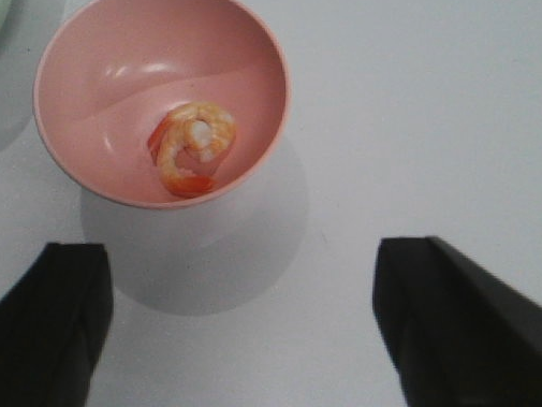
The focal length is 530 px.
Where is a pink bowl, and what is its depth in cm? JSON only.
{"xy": [151, 47], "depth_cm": 33.0}
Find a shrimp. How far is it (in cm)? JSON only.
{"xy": [201, 128], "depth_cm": 30.5}
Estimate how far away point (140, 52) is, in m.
0.329
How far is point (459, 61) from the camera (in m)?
0.366
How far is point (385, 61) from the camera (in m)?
0.364
